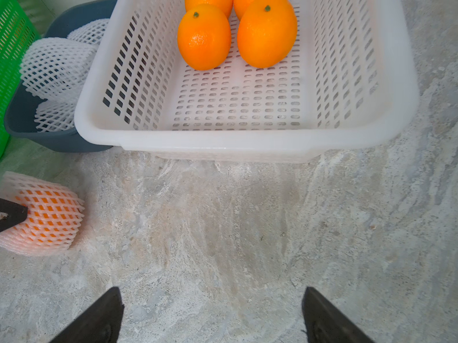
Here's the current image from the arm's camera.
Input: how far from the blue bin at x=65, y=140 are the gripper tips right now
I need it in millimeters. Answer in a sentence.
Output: Distance is 281 mm.
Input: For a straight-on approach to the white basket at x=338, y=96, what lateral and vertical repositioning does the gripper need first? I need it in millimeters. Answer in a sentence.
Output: Move 125 mm right and 75 mm up.
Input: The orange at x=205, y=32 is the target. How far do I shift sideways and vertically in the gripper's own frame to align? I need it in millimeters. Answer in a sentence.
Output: It's 8 mm left and 140 mm up in the gripper's frame.
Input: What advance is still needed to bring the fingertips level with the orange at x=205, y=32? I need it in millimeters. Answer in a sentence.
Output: I'd say 246 mm.
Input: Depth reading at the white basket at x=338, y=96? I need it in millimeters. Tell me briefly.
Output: Estimated at 191 mm.
